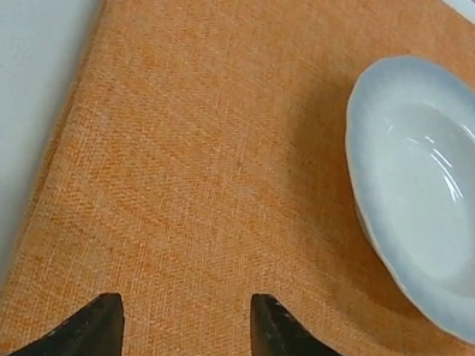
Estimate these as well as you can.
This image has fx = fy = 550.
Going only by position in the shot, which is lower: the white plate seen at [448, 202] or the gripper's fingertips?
The gripper's fingertips
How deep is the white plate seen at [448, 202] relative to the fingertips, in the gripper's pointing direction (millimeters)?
173
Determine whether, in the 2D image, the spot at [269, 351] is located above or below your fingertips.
Below
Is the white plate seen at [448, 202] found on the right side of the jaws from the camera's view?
Yes
